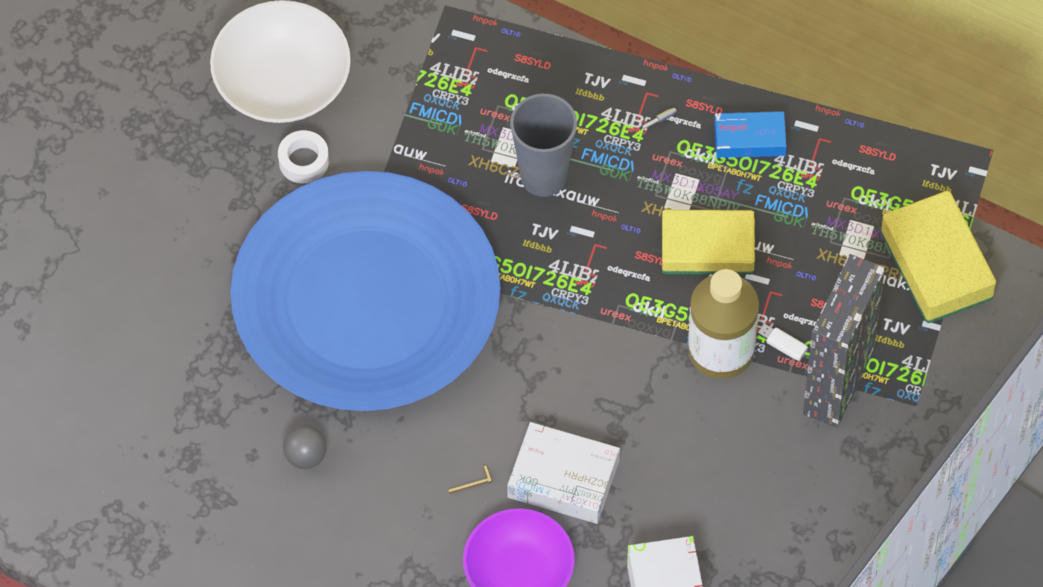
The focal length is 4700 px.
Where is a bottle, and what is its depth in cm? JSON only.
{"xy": [723, 325], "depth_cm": 454.9}
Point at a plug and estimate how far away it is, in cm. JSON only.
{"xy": [661, 117], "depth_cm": 476.7}
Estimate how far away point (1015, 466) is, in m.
4.44
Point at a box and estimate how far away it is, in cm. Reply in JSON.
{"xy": [750, 134], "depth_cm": 474.2}
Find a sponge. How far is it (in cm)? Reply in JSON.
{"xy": [708, 241], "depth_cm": 467.9}
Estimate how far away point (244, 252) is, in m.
4.68
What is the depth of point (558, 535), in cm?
454.0
